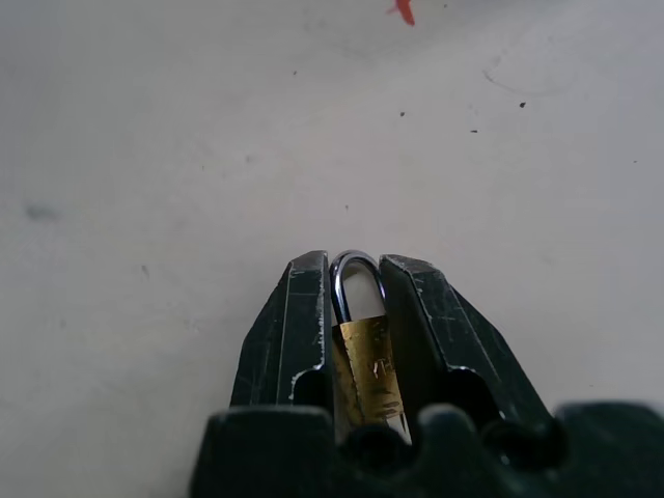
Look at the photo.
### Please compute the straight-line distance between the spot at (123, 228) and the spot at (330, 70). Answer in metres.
Looks like 0.076 m.

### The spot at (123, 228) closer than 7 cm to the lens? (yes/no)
No.

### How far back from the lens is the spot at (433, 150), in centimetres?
12.0 cm from the camera.

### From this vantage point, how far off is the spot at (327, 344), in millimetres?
Roughly 65 mm from the viewpoint.

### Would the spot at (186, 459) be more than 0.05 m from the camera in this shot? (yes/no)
Yes.

